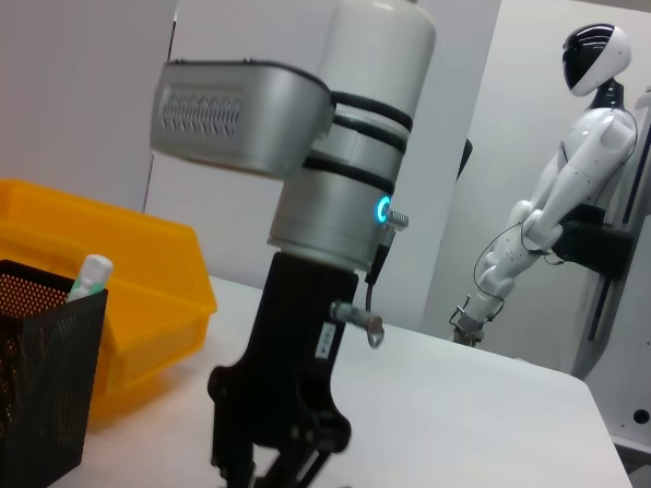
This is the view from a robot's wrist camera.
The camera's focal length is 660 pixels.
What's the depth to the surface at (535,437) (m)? 0.584 meters
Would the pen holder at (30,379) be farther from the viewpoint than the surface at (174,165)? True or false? false
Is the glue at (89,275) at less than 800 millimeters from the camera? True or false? true
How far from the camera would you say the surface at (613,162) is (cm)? 178.7 centimeters
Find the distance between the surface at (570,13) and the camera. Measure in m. 2.338 meters
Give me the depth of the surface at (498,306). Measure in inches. 76.3 inches
